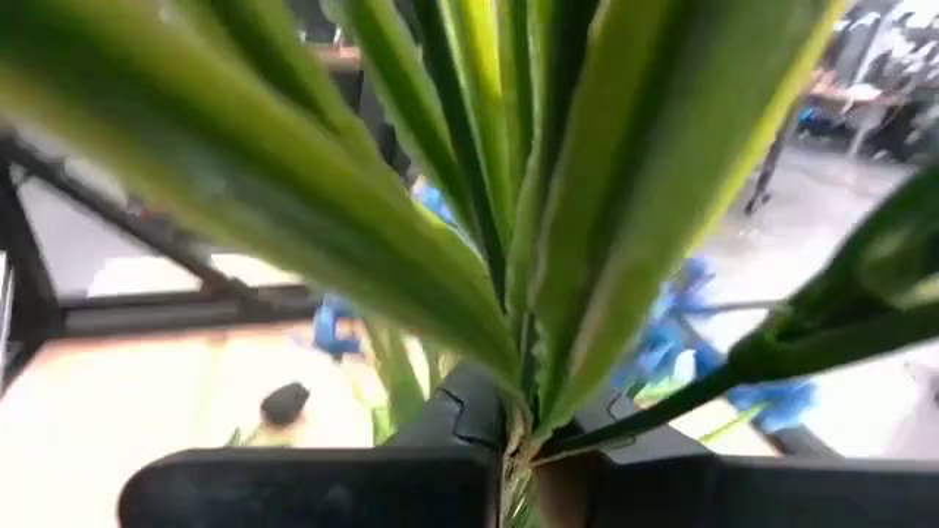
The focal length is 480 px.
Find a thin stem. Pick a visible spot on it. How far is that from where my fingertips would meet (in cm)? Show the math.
Where the fingertips would meet: pixel (518, 347), depth ≈ 10.9 cm
Thin stem: pixel (663, 417), depth ≈ 6.6 cm
Ahead = object depth - fingertip depth = 6.6 - 10.9 = -4.3 cm
Right of the fingertips ≈ 1.6 cm
Down from the fingertips ≈ 0.2 cm
Straight-line distance = √(ahead² + right² + down²) = √((-4.3)² + 1.6² + 0.2²) = 4.6 cm
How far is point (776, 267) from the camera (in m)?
2.879
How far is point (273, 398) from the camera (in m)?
0.462
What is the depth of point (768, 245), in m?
3.166
